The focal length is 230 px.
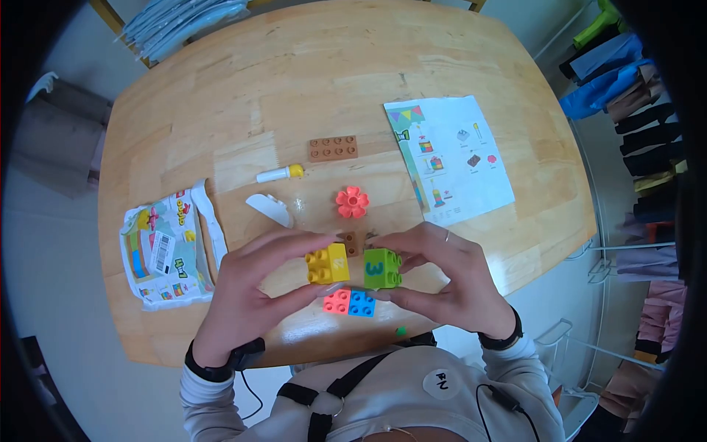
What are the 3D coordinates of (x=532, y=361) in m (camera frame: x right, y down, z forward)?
(0.261, 0.188, 0.197)

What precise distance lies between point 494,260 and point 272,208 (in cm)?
32.9

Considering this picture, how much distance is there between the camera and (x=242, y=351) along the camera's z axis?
8.33 inches

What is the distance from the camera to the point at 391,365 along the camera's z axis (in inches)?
8.66

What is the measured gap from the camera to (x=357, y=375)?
0.208m

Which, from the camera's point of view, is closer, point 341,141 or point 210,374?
point 210,374

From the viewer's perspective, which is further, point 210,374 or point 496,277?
point 496,277

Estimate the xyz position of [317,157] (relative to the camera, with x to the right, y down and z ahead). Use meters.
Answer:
(-0.042, -0.095, 0.289)

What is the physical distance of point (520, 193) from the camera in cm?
30.6

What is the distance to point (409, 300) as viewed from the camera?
176 mm

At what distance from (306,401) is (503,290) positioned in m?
0.326

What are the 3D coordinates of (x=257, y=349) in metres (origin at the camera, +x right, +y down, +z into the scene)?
(-0.107, 0.142, 0.224)

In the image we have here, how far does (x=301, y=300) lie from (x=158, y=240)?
0.827 ft

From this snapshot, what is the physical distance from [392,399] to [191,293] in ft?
0.960

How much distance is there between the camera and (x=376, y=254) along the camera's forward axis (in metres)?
0.180

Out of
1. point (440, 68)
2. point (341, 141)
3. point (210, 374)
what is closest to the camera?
point (210, 374)

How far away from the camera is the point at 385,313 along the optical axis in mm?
288

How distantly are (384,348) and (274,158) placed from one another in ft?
1.037

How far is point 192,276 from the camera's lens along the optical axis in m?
0.260

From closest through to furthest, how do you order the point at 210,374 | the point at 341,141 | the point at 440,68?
the point at 210,374 → the point at 341,141 → the point at 440,68

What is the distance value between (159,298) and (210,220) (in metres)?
0.156

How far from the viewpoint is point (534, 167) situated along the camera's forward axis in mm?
312
